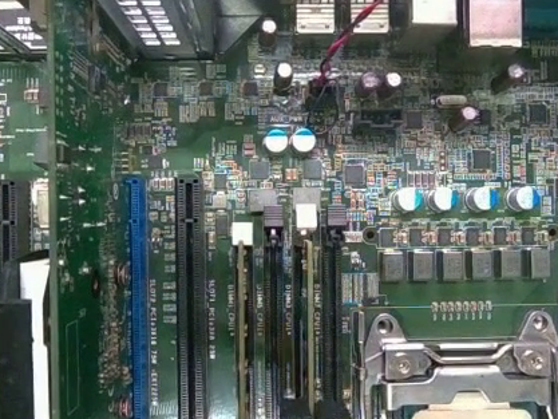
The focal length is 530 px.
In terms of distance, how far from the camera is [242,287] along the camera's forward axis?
17.0cm

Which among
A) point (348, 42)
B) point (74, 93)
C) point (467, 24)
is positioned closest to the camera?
point (74, 93)

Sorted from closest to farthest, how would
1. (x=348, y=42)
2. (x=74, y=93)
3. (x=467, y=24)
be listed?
(x=74, y=93)
(x=467, y=24)
(x=348, y=42)

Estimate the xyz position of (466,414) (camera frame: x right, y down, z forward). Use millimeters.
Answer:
(65, 71, 181)

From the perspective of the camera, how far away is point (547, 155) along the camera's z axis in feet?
0.627

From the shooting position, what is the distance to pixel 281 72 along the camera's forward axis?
0.582 ft

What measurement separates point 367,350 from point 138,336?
7.9 cm

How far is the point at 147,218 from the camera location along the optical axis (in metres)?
0.186

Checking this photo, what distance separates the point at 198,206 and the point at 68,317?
0.069 m

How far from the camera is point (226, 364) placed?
0.185 metres

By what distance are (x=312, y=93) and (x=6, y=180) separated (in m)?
0.107

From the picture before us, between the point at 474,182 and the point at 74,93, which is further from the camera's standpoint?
the point at 474,182

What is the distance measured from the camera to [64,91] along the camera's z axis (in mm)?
123

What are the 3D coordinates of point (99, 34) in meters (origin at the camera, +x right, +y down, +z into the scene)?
(-0.049, -0.048, 0.146)

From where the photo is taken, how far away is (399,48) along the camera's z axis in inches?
7.28

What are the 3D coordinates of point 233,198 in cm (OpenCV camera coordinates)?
(-1.6, -0.4, 18.7)

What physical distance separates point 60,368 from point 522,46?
0.600 ft

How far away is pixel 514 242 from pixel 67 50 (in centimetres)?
15.7

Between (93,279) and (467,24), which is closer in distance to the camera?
(93,279)

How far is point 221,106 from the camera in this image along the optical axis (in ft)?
0.618

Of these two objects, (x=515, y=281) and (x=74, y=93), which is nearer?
(x=74, y=93)

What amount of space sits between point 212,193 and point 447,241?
0.279 ft

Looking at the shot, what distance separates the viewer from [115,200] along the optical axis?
0.520 ft
